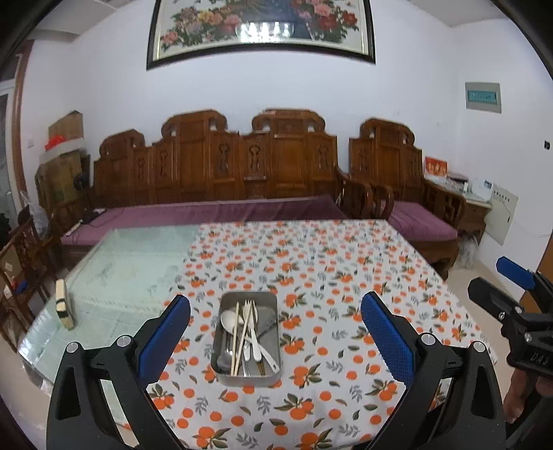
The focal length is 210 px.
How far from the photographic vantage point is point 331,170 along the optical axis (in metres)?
1.460

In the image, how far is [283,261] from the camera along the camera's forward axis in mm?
659

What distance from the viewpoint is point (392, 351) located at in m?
0.072

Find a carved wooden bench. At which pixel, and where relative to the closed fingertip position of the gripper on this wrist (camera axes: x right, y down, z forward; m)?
[242,166], offset (-0.239, -0.522, 1.309)

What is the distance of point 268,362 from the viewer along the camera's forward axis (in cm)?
34.9

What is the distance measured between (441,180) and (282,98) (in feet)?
4.978

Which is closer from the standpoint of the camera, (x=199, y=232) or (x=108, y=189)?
(x=199, y=232)

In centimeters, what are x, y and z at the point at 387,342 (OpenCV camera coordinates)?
(5.0, 4.8, 7.8)

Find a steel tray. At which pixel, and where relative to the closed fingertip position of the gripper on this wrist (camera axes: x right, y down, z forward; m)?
(217, 350), offset (-0.113, 0.185, 0.225)

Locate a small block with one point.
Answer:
(64, 305)

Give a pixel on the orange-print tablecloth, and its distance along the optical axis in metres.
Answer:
[346,277], 0.587 metres

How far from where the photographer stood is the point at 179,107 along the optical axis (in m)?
1.278

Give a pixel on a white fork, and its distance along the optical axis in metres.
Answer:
(251, 324), 0.423 metres

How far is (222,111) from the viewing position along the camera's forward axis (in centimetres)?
132.5

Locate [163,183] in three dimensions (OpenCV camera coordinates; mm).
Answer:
(-861, -398, 1436)

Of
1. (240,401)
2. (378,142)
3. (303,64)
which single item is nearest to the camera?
(240,401)

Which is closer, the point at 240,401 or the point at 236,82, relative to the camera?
the point at 240,401

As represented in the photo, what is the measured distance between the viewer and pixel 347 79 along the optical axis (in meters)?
1.219

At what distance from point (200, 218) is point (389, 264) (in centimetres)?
103.1

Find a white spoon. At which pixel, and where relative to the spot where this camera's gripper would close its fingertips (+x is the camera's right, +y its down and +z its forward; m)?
[228,320], offset (-0.101, 0.146, 0.288)

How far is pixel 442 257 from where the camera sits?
1088 mm

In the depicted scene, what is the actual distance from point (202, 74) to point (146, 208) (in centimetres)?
110.6

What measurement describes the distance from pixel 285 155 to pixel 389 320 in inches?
58.14
